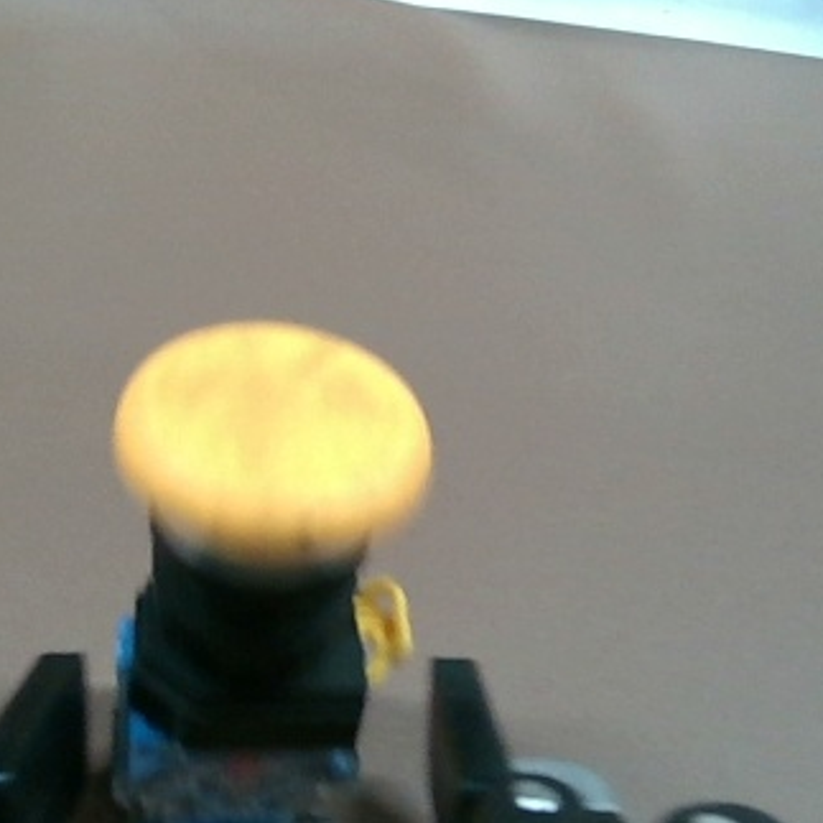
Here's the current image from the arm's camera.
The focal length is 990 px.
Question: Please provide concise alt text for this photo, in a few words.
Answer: Blurry yellow dome-like object above a black base

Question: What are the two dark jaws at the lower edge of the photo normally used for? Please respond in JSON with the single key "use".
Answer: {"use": "gripping and holding objects"}

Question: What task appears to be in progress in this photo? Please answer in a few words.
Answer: Unclear; possibly positioning a gripper

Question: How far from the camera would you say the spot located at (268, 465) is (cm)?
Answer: 11.2 centimeters

